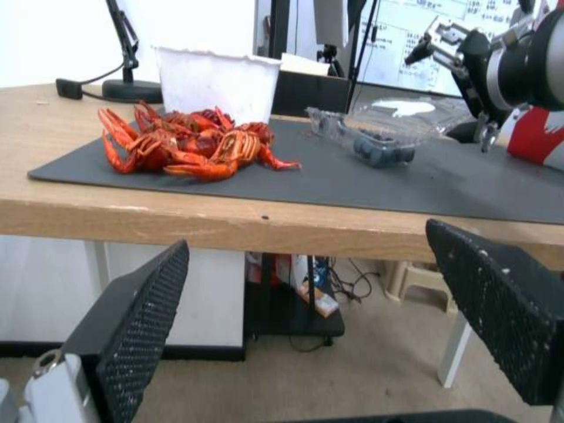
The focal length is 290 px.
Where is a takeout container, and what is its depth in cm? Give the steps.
Location: (200, 80)
Opposite edges: (160, 80), (274, 92)
Size in pixels = √((274 − 160)² + (92 − 80)²) = 115 px
True size ≈ 18.7 cm
Depth = focal length × true size / size in pixels = 290 × 18.7 / 115 = 47.2 cm
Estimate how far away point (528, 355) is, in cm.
7.0
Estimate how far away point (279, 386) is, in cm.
106.0
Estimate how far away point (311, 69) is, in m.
0.722
